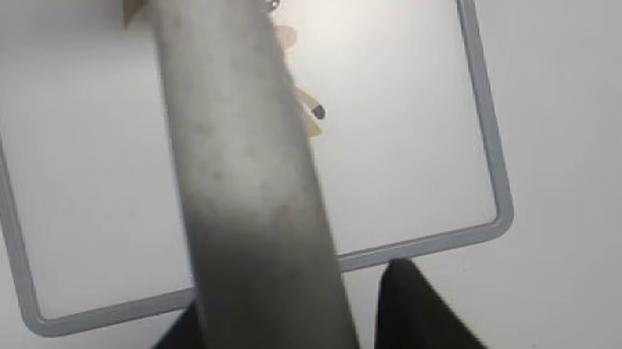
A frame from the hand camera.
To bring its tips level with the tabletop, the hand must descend 7.2 inches.
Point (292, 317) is 8.6 inches above the tabletop.
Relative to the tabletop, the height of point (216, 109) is 8.6 inches.
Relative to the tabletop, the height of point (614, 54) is 0.0 inches.
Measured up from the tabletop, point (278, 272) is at 8.6 inches.
